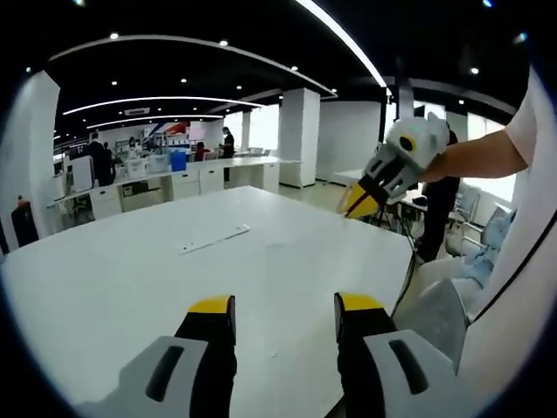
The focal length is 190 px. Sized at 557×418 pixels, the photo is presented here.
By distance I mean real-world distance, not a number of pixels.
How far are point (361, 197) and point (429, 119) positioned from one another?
0.515 ft

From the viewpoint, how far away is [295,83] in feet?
12.716

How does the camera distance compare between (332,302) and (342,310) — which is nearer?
(342,310)

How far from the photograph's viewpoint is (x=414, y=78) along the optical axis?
2090 millimetres

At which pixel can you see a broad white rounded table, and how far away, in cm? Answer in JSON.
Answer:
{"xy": [129, 262], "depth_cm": 43.6}

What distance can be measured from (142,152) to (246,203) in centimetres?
585.1

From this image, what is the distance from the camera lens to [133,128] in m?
4.501

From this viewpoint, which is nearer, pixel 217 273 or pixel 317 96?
pixel 217 273

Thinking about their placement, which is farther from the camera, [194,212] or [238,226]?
[194,212]

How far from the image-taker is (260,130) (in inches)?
221.47

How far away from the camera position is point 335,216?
89.1cm

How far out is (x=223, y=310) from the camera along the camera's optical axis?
0.085m

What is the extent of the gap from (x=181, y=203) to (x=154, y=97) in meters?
4.731

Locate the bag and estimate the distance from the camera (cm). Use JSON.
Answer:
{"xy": [213, 239], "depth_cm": 63.8}

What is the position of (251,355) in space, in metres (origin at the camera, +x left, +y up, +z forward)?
(0.050, -0.259, 0.250)

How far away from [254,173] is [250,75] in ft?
8.367

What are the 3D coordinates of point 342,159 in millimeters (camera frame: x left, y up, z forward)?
(-1737, 1351, 4735)

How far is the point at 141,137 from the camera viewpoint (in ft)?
15.179

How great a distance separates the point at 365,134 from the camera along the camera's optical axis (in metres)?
4.132
